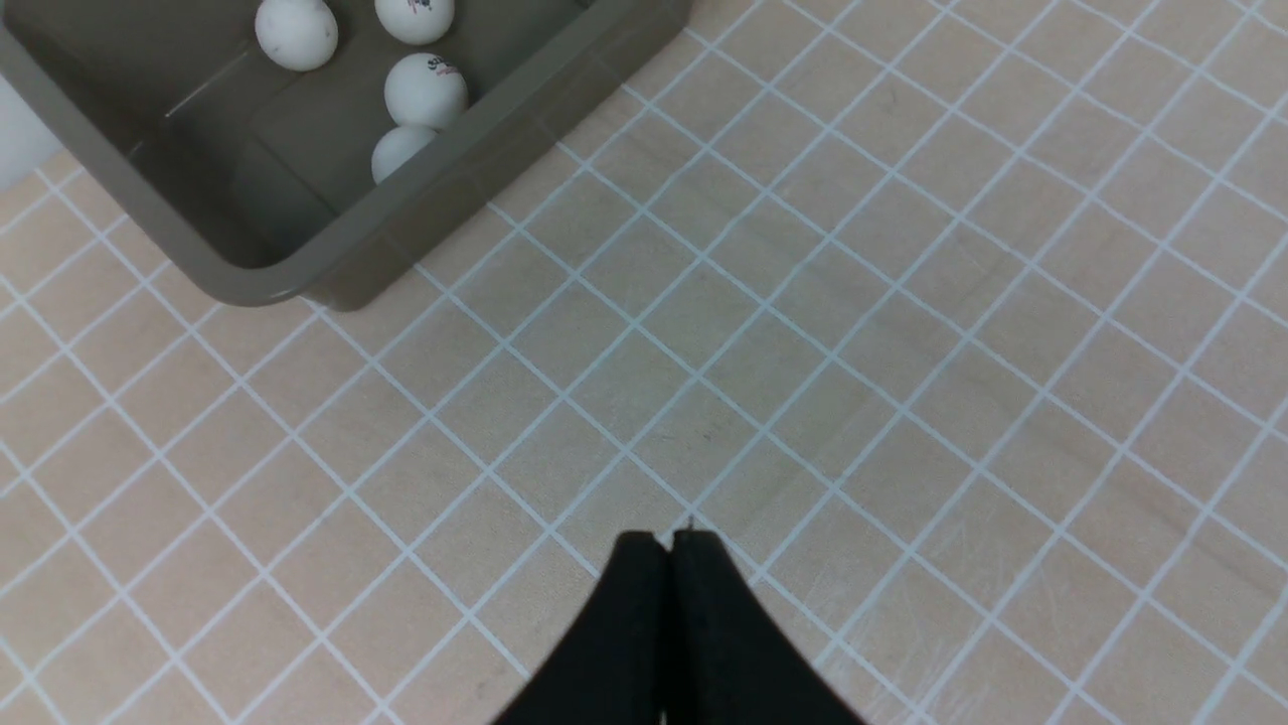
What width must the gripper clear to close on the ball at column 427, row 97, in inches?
1.6 inches
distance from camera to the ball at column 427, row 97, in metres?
0.433 metres
